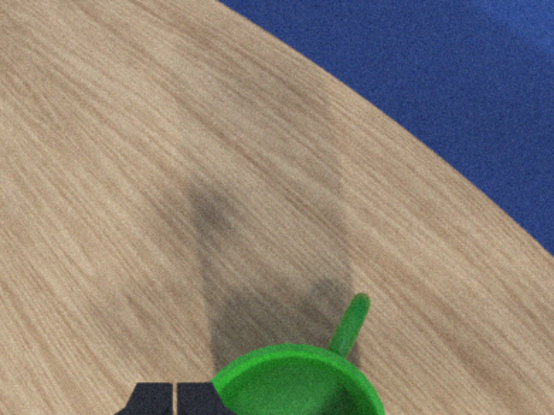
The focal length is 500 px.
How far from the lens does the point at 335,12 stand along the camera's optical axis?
2.848 feet

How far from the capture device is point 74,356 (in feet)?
0.969

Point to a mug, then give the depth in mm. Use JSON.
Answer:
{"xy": [315, 402], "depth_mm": 275}

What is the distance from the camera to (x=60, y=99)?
0.372 metres

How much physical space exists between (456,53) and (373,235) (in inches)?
20.52

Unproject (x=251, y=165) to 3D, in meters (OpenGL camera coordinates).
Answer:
(-0.017, 0.029, -0.337)

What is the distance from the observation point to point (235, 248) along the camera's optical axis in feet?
1.037

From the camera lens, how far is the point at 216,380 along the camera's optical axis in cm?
19.8

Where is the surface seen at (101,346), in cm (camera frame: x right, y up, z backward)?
(-11.0, -9.0, -29.7)

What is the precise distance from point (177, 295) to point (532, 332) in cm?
22.7

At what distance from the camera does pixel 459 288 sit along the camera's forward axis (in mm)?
297

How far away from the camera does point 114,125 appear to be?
358 mm

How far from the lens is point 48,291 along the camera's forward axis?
31.3 centimetres
